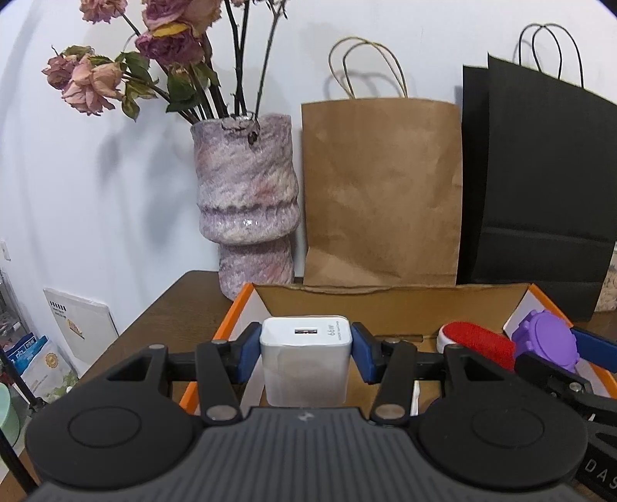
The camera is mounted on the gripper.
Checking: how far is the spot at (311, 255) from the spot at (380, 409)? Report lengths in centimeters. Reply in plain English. Around 34.0 centimeters, point to point.
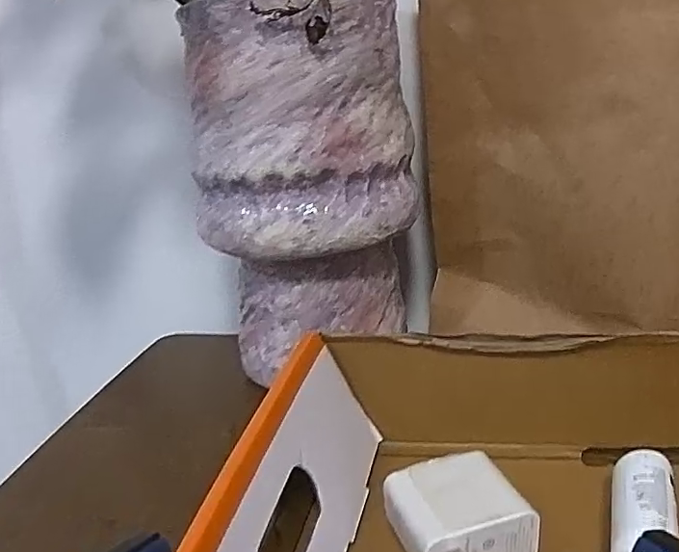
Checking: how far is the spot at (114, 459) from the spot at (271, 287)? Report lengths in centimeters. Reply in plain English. Around 13.5 centimeters, point to point.
